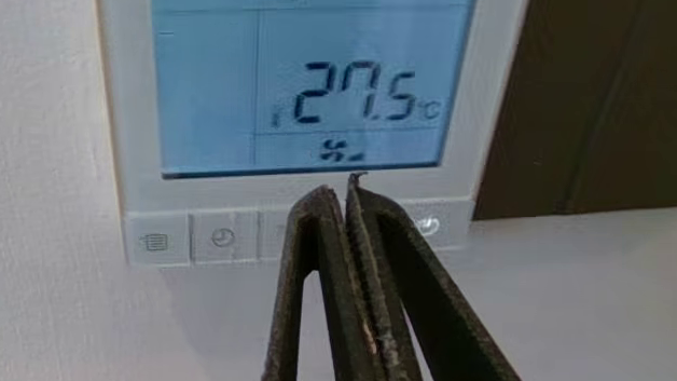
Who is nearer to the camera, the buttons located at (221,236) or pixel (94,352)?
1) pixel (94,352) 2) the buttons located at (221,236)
2

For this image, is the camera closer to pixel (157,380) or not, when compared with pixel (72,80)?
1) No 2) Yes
1

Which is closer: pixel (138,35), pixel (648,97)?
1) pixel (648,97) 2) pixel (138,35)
2

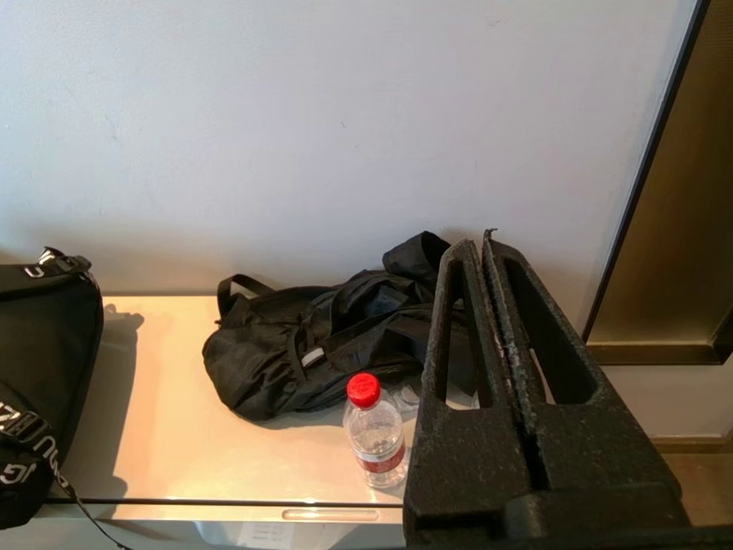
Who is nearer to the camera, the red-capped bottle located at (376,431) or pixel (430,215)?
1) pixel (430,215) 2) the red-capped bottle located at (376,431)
2

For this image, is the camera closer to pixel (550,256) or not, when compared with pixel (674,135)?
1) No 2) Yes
1

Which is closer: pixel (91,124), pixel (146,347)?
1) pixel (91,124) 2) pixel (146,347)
1

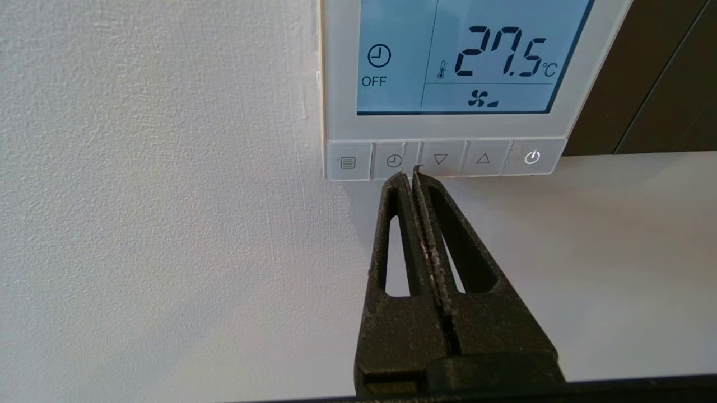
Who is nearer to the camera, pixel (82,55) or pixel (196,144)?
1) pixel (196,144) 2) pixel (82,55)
2

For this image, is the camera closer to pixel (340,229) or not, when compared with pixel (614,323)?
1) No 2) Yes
2

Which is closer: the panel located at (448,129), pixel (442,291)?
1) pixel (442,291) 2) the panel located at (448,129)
1

